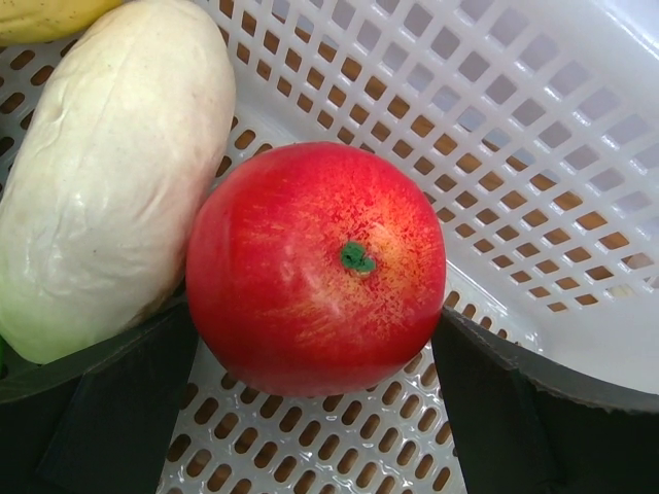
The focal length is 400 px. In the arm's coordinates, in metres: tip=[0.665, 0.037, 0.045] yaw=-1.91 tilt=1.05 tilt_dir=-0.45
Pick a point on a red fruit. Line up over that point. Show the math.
Red fruit: pixel (316, 273)
Going straight down, the gripper lands at: (313, 316)
Offset right in the picture ≈ -0.008 m
Offset up in the picture ≈ 0.008 m
Picture right, in the arm's axes = (cos(yaw), sin(yaw)) = (cos(-1.91), sin(-1.91)) = (-0.333, -0.943)
Picture up, in the arm's axes = (-sin(yaw), cos(yaw)) = (0.943, -0.333)
Move = offset right * picture right + offset up * picture up = -0.008 * (-0.333, -0.943) + 0.008 * (0.943, -0.333) = (0.010, 0.005) m
Target = tip + move = (0.665, 0.037) + (0.010, 0.005) = (0.675, 0.042) m
Length of the move = sqrt(0.010^2 + 0.005^2) = 0.011 m
Lined up before the move (within 0.02 m)? 0.011 < 0.02, so yes
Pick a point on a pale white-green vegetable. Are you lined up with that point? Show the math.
Pale white-green vegetable: pixel (122, 151)
Going straight down, the gripper lands at: (313, 316)
Offset right in the picture ≈ -0.059 m
Offset up in the picture ≈ 0.043 m
Picture right, in the arm's axes = (cos(yaw), sin(yaw)) = (cos(-1.91), sin(-1.91)) = (-0.333, -0.943)
Picture up, in the arm's axes = (-sin(yaw), cos(yaw)) = (0.943, -0.333)
Move = offset right * picture right + offset up * picture up = -0.059 * (-0.333, -0.943) + 0.043 * (0.943, -0.333) = (0.060, 0.041) m
Target = tip + move = (0.665, 0.037) + (0.060, 0.041) = (0.725, 0.078) m
Length of the move = sqrt(0.060^2 + 0.041^2) = 0.073 m
Lined up (within 0.02 m)? 0.073 >= 0.02, so no
